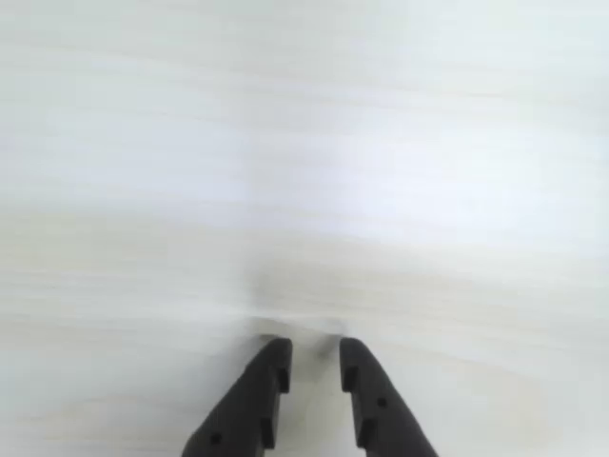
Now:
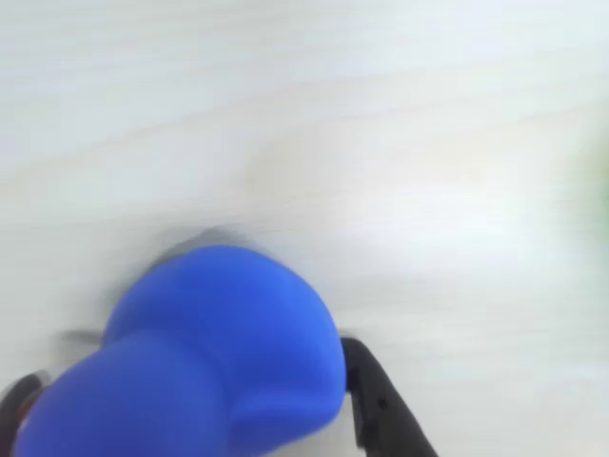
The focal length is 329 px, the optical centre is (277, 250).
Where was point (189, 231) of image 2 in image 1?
out of view
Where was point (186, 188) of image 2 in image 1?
out of view
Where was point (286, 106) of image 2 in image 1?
out of view
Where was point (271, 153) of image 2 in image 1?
out of view
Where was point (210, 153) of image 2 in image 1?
out of view
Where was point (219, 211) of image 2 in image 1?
out of view
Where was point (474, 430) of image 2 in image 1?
out of view
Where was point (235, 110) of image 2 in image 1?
out of view
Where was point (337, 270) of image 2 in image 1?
out of view
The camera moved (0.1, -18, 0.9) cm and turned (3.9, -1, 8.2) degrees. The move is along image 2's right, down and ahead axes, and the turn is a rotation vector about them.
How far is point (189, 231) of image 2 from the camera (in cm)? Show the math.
Match in image 1: out of view, so can't triangulate
Depth by eye ≈ 11.5 cm
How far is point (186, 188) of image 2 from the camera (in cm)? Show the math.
Match in image 1: out of view, so can't triangulate
Depth by eye ≈ 11.5 cm
